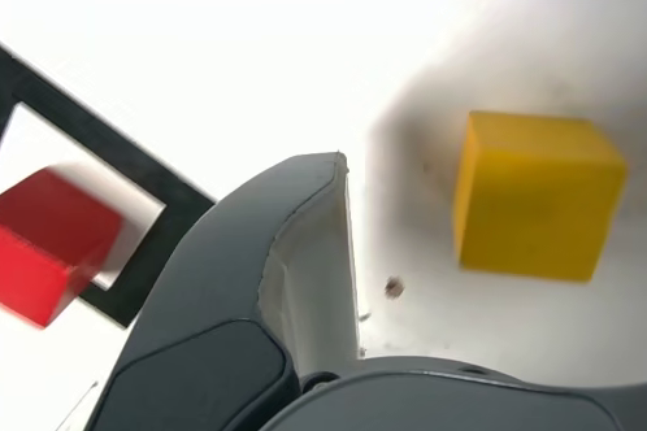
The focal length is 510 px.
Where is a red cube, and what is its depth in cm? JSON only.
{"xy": [35, 246], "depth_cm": 18.4}
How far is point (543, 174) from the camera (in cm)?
13.6
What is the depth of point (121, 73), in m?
0.188
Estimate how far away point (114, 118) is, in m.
0.198
